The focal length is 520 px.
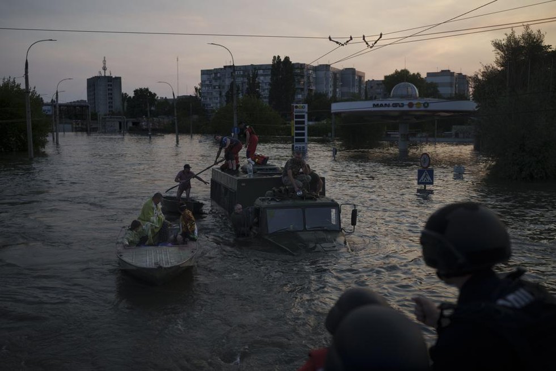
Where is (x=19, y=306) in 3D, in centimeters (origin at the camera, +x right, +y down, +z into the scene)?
(-549, 256, 1105)

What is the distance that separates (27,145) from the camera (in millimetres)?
55656

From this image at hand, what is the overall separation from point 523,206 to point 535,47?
97.6 feet

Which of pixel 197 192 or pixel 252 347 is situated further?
pixel 197 192

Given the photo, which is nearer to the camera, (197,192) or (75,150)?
(197,192)

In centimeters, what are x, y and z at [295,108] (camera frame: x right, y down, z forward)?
(211, -937, 6338)

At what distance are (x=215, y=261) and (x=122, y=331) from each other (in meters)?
4.85

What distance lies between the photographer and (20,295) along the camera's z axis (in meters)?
11.8

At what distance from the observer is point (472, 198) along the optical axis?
26234 mm

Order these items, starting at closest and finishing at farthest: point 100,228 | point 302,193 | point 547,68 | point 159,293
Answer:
point 159,293 → point 302,193 → point 100,228 → point 547,68

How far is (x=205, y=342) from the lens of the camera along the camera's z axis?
8.94 metres

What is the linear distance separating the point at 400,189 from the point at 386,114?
38.0 m

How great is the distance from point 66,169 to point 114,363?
35143 mm

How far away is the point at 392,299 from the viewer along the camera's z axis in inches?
438

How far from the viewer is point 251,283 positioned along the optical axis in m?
12.1

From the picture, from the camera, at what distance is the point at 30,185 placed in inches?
1203

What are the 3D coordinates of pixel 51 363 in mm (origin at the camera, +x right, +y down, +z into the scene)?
(-3576, 2822, 8227)

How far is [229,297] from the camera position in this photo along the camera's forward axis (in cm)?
1127

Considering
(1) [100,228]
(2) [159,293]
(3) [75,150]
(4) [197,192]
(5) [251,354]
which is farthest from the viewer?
(3) [75,150]

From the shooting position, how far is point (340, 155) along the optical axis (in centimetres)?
6025

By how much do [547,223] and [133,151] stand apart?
53.1 m

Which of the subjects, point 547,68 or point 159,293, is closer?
point 159,293

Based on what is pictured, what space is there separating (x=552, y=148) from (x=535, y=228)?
57.2 feet
